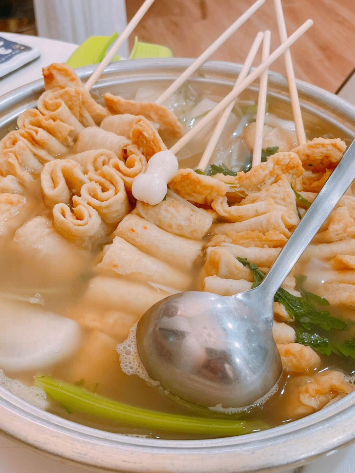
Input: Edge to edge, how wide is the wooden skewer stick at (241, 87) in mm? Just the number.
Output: 4
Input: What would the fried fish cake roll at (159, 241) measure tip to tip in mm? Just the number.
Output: 54
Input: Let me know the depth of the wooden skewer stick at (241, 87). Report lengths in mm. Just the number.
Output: 397
